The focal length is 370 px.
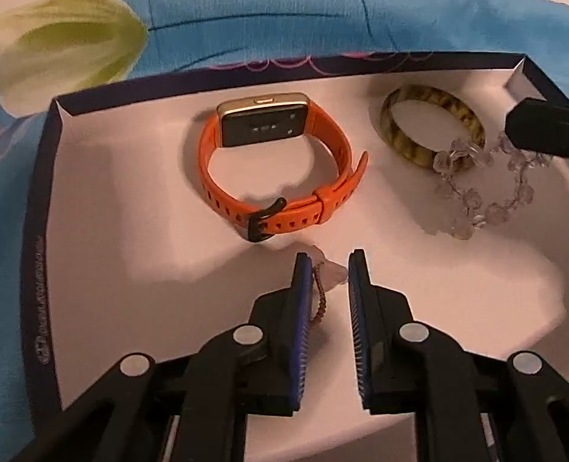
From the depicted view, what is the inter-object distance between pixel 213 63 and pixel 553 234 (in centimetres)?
23.1

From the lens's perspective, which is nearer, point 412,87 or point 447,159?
point 447,159

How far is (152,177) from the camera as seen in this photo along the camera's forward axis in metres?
0.157

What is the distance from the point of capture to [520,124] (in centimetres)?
11.5

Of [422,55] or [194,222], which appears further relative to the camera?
[422,55]

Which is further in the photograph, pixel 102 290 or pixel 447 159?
pixel 447 159

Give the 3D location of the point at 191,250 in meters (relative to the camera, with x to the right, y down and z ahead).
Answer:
(-0.037, 0.008, 0.144)

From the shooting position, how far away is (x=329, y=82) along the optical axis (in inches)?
7.09

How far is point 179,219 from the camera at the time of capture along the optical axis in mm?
150

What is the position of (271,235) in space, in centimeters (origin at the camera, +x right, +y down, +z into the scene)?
(-0.5, 0.2, 14.7)

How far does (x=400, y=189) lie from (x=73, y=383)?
0.529 ft

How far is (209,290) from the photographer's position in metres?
0.136

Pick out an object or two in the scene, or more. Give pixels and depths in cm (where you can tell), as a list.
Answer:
- orange watch (276, 166): 16.6 cm
- clear crystal bead bracelet (481, 190)
- yellow-brown bangle (430, 133)
- pale pendant (321, 292)

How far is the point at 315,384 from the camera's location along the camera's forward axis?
0.403 feet

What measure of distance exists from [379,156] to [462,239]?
0.190 ft

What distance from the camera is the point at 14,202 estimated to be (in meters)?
0.142

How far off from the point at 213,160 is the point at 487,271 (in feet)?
0.440

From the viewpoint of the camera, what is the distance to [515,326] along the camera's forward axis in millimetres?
135
